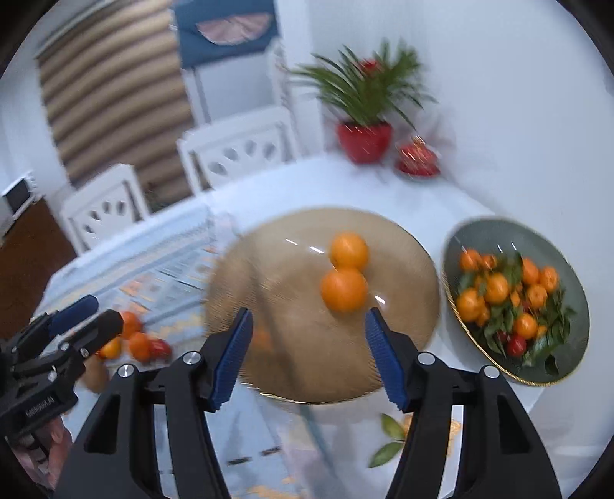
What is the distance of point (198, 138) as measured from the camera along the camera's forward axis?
0.601m

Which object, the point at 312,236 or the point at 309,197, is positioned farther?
the point at 309,197

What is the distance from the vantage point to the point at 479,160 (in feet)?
1.319

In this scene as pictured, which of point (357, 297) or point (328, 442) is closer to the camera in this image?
point (328, 442)

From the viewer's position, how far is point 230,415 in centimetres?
20.2

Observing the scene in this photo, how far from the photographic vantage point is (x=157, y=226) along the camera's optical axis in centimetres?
51.9

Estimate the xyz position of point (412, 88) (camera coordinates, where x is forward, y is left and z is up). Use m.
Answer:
(0.465, -0.278, 0.434)

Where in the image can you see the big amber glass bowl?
(268,307)

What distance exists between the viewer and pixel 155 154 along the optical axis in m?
1.408

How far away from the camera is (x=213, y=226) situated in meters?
0.456

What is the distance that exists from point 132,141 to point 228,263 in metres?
1.741

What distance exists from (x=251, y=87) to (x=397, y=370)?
47.86 inches

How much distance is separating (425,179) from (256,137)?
0.513m

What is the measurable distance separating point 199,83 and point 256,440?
48.66 inches

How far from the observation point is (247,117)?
0.629 meters

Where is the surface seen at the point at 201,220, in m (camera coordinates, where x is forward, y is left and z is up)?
(0.493, 0.237, 0.074)

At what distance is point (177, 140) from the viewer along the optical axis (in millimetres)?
1429

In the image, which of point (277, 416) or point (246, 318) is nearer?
point (246, 318)

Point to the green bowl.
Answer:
(567, 276)
